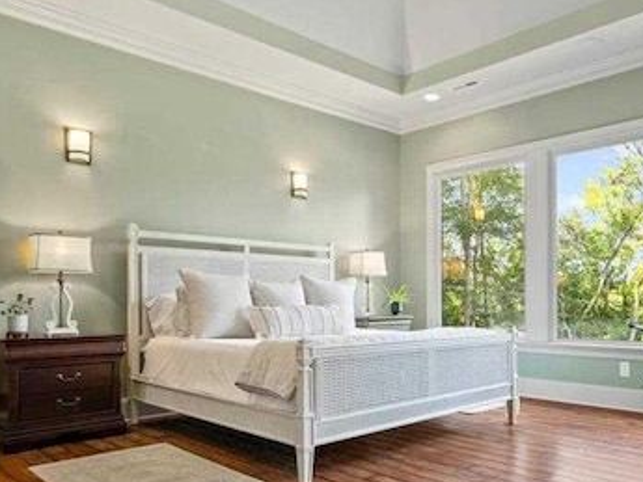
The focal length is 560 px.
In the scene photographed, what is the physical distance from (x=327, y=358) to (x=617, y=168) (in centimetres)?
344

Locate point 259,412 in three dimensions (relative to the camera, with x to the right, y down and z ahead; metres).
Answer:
(-0.34, 1.01, 3.25)

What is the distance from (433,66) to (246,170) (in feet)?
6.80

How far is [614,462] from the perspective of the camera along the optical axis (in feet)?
9.94

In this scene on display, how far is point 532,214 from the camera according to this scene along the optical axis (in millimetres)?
5329

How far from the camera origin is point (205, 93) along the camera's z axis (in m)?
5.30

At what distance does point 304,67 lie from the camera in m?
5.29

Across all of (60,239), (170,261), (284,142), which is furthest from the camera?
(284,142)

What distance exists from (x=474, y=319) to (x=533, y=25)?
2933 mm

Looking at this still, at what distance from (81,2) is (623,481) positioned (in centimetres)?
475

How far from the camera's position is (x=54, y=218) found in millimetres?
4477

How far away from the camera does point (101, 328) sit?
4576mm

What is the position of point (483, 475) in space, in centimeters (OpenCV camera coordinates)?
(91, 132, 291)

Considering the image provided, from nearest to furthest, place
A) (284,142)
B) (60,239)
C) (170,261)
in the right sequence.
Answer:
(60,239)
(170,261)
(284,142)

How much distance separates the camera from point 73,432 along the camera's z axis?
3976mm

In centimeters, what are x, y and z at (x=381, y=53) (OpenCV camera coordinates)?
(62, -182, 560)

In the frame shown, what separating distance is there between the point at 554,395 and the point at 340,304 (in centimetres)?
226

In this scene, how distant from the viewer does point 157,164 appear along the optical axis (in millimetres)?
4982

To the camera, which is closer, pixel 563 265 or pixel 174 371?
pixel 174 371

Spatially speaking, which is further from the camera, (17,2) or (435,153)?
(435,153)

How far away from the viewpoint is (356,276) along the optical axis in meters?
6.12

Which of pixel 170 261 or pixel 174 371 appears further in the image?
pixel 170 261

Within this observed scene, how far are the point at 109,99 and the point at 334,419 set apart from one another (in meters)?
3.21
